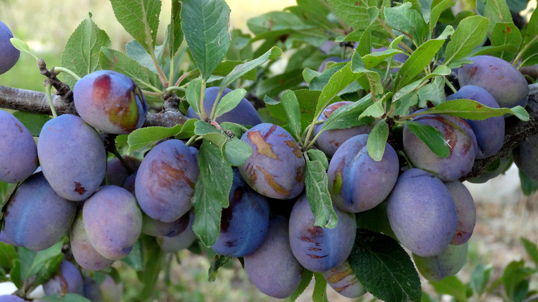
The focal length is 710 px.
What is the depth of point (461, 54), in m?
0.349
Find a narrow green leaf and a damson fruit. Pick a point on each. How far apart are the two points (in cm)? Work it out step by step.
Narrow green leaf: pixel (211, 192), depth ≈ 32.3 cm
Damson fruit: pixel (421, 212), depth ≈ 32.8 cm
Gap in the image plane ≈ 9.7 cm
Depth gap = 32.8 − 32.3 = 0.5 cm
Distance = √(gap in the image plane² + depth gap²) = √(9.7² + 0.5²) = 9.7 cm
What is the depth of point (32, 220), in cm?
33.8
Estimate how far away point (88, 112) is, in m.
0.324
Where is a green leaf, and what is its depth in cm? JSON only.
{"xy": [474, 109], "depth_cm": 32.6}
